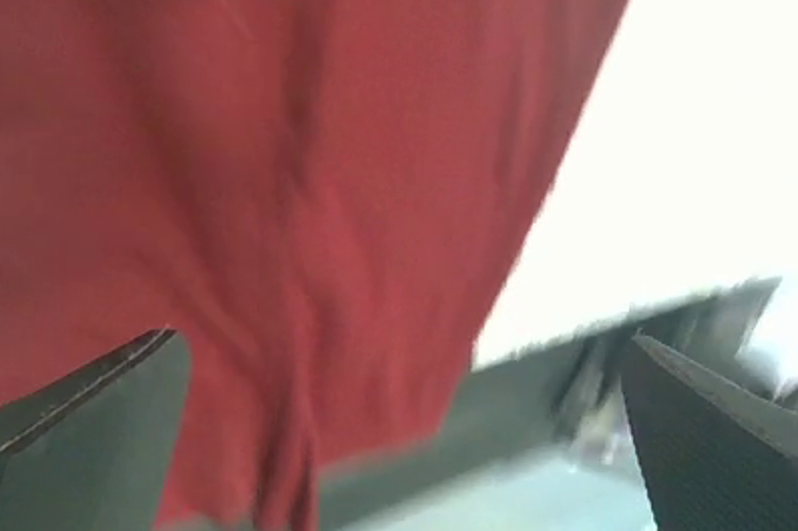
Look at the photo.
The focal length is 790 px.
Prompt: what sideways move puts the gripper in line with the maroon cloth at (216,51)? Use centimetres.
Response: 4.5 cm to the left

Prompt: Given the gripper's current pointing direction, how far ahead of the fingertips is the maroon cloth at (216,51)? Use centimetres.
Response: 7.8 cm

